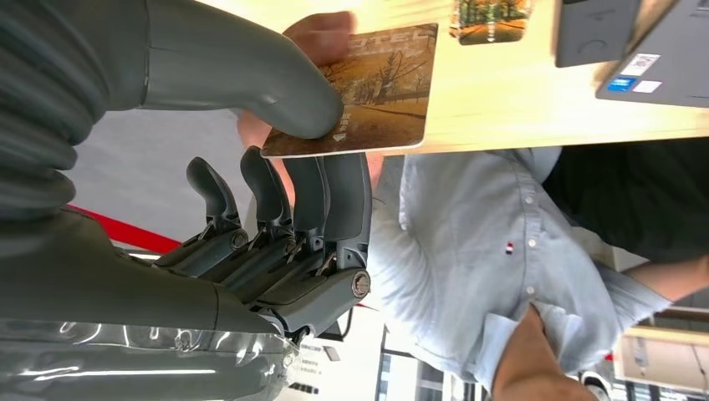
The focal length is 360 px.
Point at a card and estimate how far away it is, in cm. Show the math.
Position in the image: (491, 18)
Edges: (458, 22), (527, 22)
Apparent size = 527 − 458 = 69 px
True size ≈ 5.5 cm
Depth = focal length × true size / apparent size = 360 × 5.5 / 69 = 28.7 cm
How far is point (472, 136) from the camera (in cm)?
44.4
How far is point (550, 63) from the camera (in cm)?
33.4
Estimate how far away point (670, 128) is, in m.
0.381
